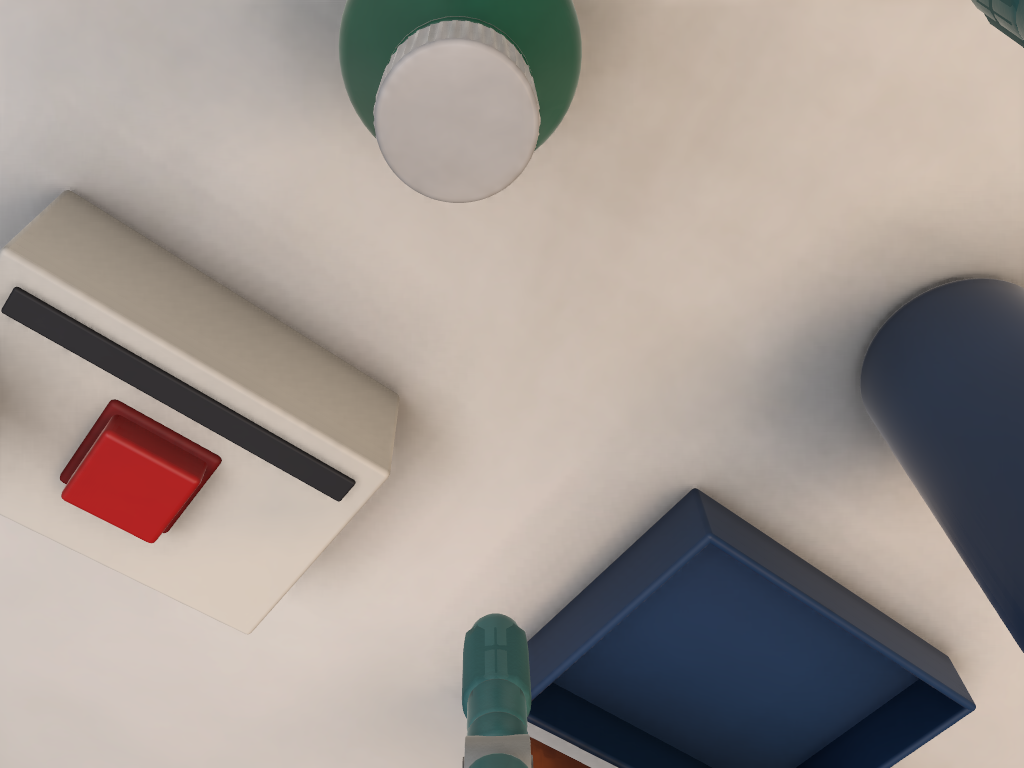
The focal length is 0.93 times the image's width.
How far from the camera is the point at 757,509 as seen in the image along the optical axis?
383 mm

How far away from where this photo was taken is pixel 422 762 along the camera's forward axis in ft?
1.496

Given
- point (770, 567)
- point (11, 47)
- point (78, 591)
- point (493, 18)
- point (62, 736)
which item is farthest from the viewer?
point (62, 736)

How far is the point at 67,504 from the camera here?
1.012ft

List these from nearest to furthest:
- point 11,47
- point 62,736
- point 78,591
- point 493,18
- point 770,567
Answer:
point 493,18
point 11,47
point 770,567
point 78,591
point 62,736

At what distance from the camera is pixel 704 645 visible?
0.416 metres

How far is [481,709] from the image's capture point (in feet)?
0.648

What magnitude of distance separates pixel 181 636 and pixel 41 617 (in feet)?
0.188

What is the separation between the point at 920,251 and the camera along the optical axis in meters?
0.327

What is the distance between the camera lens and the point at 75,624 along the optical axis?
0.403 meters

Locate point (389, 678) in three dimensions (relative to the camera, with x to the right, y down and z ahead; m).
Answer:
(-0.055, 0.131, 0.426)

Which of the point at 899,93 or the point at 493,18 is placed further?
the point at 899,93

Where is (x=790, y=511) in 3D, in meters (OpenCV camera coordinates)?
(0.112, 0.051, 0.384)

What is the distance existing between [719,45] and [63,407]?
0.227 m

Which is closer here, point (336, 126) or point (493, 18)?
point (493, 18)

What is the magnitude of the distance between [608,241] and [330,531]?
0.134 m

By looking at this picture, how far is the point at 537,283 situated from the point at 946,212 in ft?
0.456

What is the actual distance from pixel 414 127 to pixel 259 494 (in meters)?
0.181

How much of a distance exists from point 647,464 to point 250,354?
15.6 cm

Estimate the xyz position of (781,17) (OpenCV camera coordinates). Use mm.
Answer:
(81, -110, 286)

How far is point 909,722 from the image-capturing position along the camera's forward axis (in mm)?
424

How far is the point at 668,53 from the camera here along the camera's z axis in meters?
0.290

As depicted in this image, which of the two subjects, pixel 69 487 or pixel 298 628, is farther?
pixel 298 628
